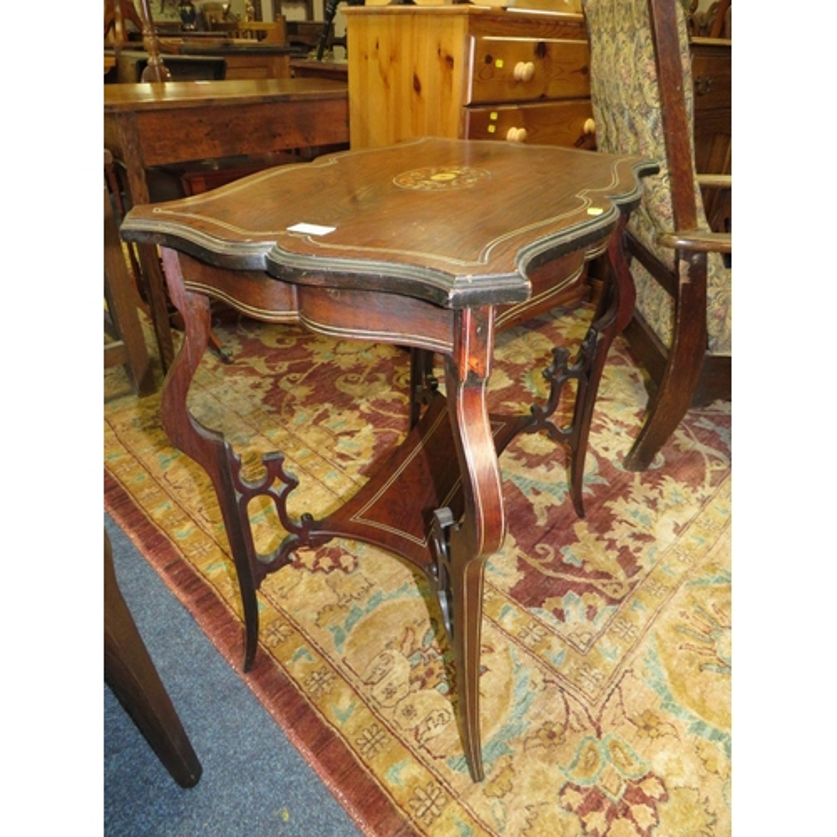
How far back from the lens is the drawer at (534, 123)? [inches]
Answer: It's about 83.4 inches away.
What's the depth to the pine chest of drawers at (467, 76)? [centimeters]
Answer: That's 187.7 centimeters.
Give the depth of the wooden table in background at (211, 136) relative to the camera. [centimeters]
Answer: The depth is 193.0 centimeters.
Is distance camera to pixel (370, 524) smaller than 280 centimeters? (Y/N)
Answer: Y
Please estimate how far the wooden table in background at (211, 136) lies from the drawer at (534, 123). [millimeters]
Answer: 784 millimeters
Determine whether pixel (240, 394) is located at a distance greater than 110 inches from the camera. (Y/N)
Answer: N
